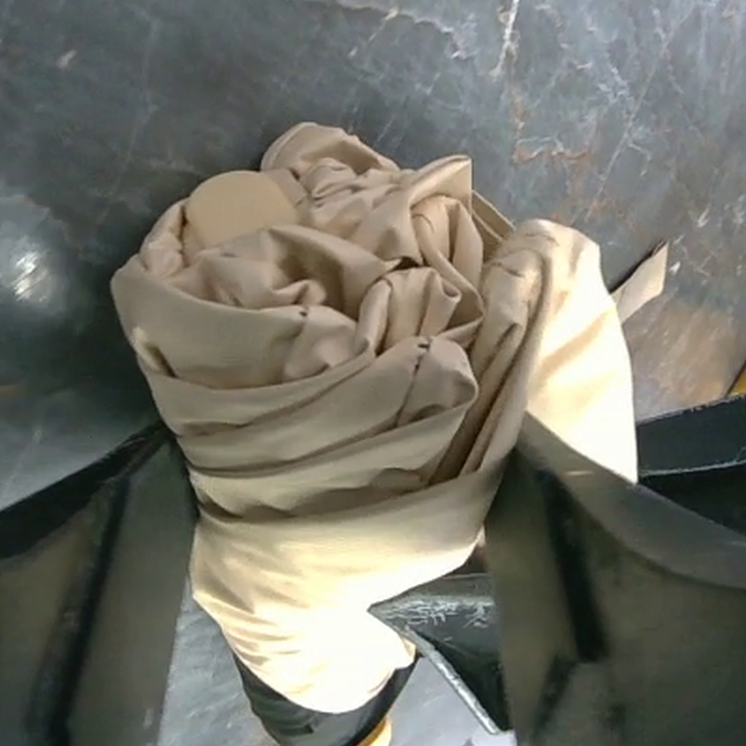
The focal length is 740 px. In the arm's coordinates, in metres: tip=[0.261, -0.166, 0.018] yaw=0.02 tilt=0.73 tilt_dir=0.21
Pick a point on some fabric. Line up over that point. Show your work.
Fabric: pixel (346, 363)
Where the gripper would land: (273, 363)
Gap right in the image ≈ -0.014 m (measured parallel to the ground, though from here the point appears right of the landing spot)
Gap up in the image ≈ 0.040 m
Image right, in the arm's axes = (cos(yaw), sin(yaw)) = (cos(0.02), sin(0.02)) = (1.000, 0.020)
Image up, in the arm's axes = (-sin(yaw), cos(yaw)) = (-0.020, 1.000)
Move = gap right × image right + gap up × image up = -0.014 × (1.000, 0.020) + 0.040 × (-0.020, 1.000) = (-0.015, 0.040) m
New position = tip + move = (0.261, -0.166) + (-0.015, 0.040) = (0.246, -0.126) m
Length of the move = √((-0.015)² + 0.040²) = 0.043 m
Lined up before moving (within 0.02 m)? 0.043 ≥ 0.02, so no
